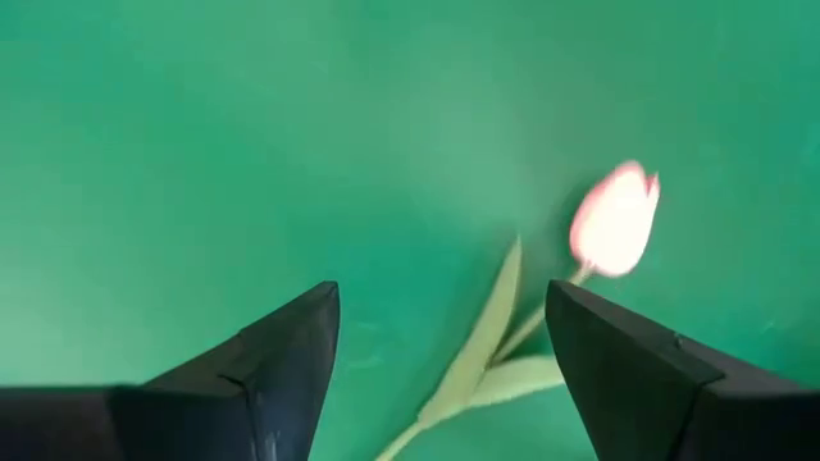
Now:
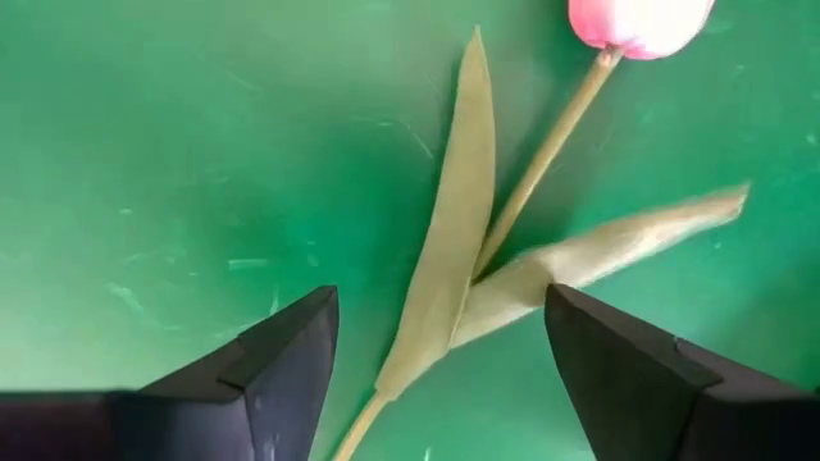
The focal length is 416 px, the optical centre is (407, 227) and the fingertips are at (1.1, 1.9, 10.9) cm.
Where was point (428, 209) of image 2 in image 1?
[473, 319]
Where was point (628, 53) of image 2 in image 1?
[595, 269]
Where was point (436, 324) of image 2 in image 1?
[461, 389]
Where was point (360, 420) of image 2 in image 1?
[399, 438]
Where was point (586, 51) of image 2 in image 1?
[574, 266]
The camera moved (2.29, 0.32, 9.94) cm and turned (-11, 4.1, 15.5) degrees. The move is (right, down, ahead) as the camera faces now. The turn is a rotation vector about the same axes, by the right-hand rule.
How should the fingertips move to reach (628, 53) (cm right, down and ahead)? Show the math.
In image 1: (595, 269)
Lens distortion: small
Corrected for the turn = (595, 269) rotated by (11, -4.1, -15.5) degrees = (556, 143)
Disparity in y = 143 − 53 = 90 px
Pixels from centre = 143 − 227 = -84 px
Depth = (focal length × move down − pixels from centre × move ahead) / disparity = (416 × 0.32 − (-84) × 9.94) / 90 = (133.12 − (-834.96)) / 90 = 968.08 / 90 = 10.8 cm
Right of the camera = (x − centre x) × depth / focal length = (628 − 407) × 10.8 / 416 = 5.7 cm
Down from the camera = (y − centre y) × depth / focal length = (53 − 227) × 10.8 / 416 = -4.5 cm
From the fingertips = (right, down, depth) − fingertips = (5.7, -4.5, 10.8) − (1.1, 1.9, 10.9) = (4.6, -6.4, -0.1) cm
Between the fingers? no
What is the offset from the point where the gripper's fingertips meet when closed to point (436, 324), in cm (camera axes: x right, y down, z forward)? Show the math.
In image 1: (461, 389)
Lens distortion: small
Corrected for the turn = (461, 389) rotated by (11, -4.1, -15.5) degrees = (458, 287)
Disparity in y = 287 − 324 = -37 px
Pixels from centre = 287 − 227 = 60 px
Depth = (focal length × move down − pixels from centre × move ahead) / disparity = (416 × 0.32 − 60 × 9.94) / (-37) = (133.12 − 596.4) / (-37) = -463.28 / (-37) = 12.5 cm
Right of the camera = (x − centre x) × depth / focal length = (436 − 407) × 12.5 / 416 = 0.9 cm
Down from the camera = (y − centre y) × depth / focal length = (324 − 227) × 12.5 / 416 = 2.9 cm
From the fingertips = (right, down, depth) − fingertips = (0.9, 2.9, 12.5) − (1.1, 1.9, 10.9) = (-0.2, 1.0, 1.6) cm
Between the fingers? maybe
